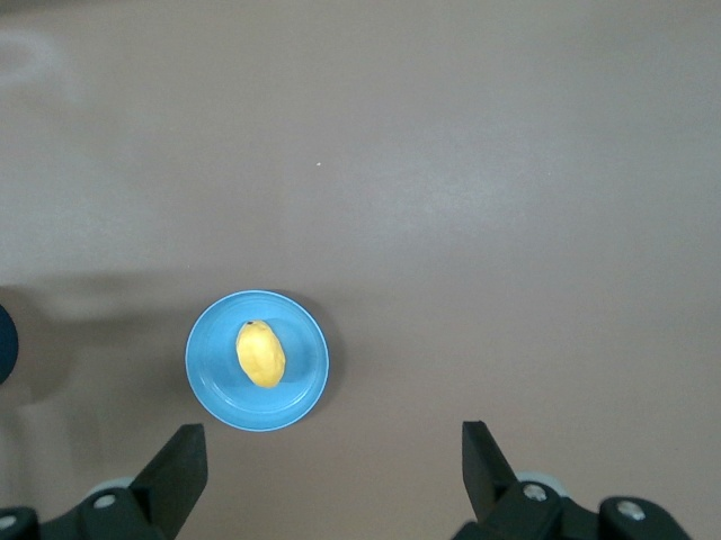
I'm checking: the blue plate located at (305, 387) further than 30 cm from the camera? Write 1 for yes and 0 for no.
1
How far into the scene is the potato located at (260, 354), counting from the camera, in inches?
Roughly 21.5 in.
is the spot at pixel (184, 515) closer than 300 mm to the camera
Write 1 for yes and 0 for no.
1
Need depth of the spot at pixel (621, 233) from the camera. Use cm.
58.9 cm, roughly.
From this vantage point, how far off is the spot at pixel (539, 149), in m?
Depth: 0.584 m.
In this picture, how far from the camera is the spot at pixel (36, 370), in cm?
Roughly 62.5 cm.
